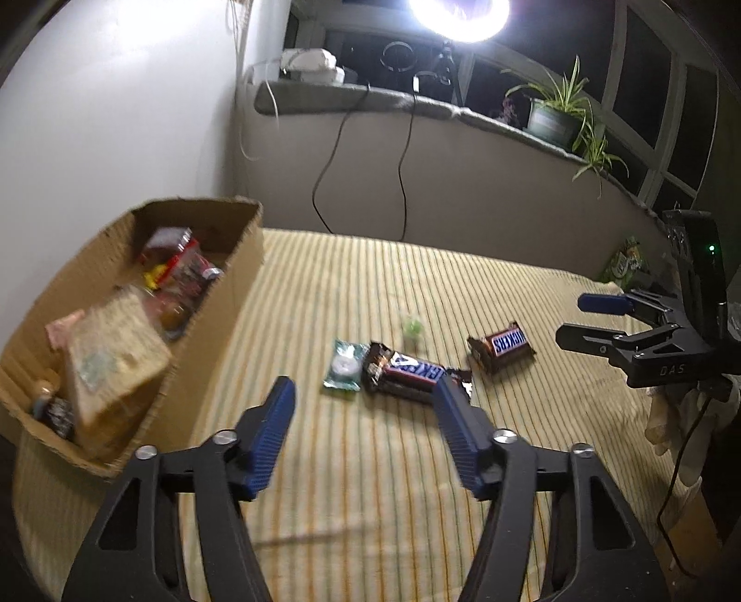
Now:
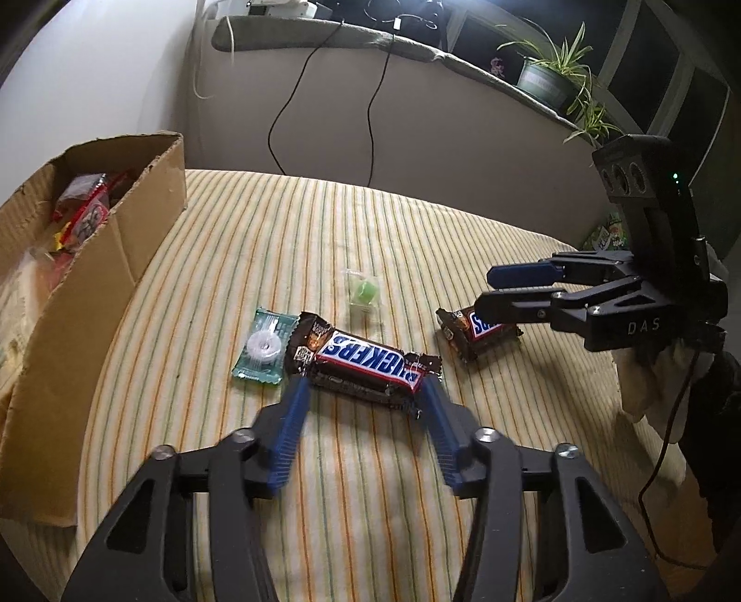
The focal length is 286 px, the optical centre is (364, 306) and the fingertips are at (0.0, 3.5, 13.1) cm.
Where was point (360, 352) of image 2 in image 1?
[415, 367]
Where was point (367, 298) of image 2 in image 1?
[416, 332]
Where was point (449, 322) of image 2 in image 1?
[477, 346]
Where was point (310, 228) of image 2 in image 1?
[368, 280]
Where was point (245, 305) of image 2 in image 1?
[326, 337]
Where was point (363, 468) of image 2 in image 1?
[419, 448]
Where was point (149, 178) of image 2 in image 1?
[248, 238]
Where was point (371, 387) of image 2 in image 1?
[424, 390]
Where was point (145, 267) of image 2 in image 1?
[239, 307]
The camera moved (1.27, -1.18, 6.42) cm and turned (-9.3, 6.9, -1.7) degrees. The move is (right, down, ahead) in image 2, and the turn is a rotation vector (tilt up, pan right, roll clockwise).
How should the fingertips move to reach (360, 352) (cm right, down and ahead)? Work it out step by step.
Match in image 1: (415, 367)
Lens distortion: small
Corrected for the turn = (415, 367) rotated by (9.3, -6.9, 1.7) degrees = (378, 320)
Shift in y = 320 − 352 = -32 px
Pixels from centre = 320 − 306 = 14 px
Depth = (focal length × move down − pixels from centre × move ahead) / shift = (286 × (-1.18) − 14 × 6.42) / (-32) = (-337.48 − 89.88) / (-32) = -427.36 / (-32) = 13.4 cm
Right of the camera = (x − centre x) × depth / focal length = (360 − 364) × 13.4 / 286 = -0.2 cm
Down from the camera = (y − centre y) × depth / focal length = (352 − 306) × 13.4 / 286 = 2.2 cm
Offset = (right, down, depth) − fingertips = (-0.2, 2.2, 13.4) − (0.0, 3.5, 13.1) = (-0.2, -1.3, 0.3) cm
Would the fingertips close on that exact spot? maybe
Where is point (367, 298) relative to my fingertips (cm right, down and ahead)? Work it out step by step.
Match in image 1: (416, 332)
Lens distortion: small
Corrected for the turn = (416, 332) rotated by (9.3, -6.9, 1.7) degrees = (381, 286)
Shift in x = 381 − 367 = 14 px
Pixels from centre = 381 − 364 = 17 px
Depth = (focal length × move right − pixels from centre × move ahead) / shift = (286 × 1.27 − 17 × 6.42) / 14 = (363.22 − 109.14) / 14 = 254.08 / 14 = 18.1 cm
Right of the camera = (x − centre x) × depth / focal length = (367 − 364) × 18.1 / 286 = 0.2 cm
Down from the camera = (y − centre y) × depth / focal length = (298 − 306) × 18.1 / 286 = -0.5 cm
Offset = (right, down, depth) − fingertips = (0.2, -0.5, 18.1) − (0.0, 3.5, 13.1) = (0.2, -4.0, 5.0) cm
Would the fingertips close on that exact spot? no
